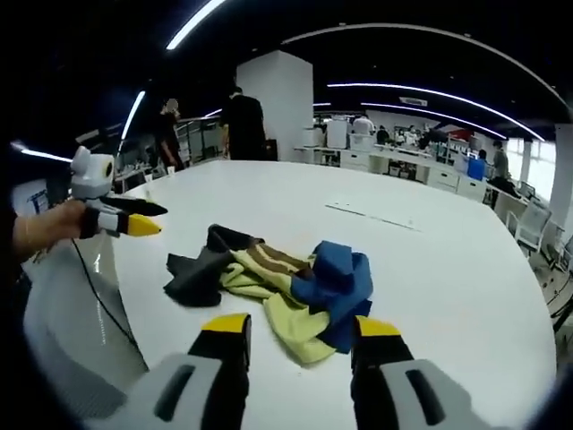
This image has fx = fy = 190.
- Looking at this photo, what's the depth of the crumpled garment seen at x=277, y=287? Reply in plain English.
- The crumpled garment seen at x=277, y=287 sits about 0.252 m away.
- Distance of the white table seen at x=448, y=269 from camera < 0.2 m?
- no
- What distance separates the surface at x=338, y=230 from the camera? Reply in plain English.
- The depth is 0.434 m.
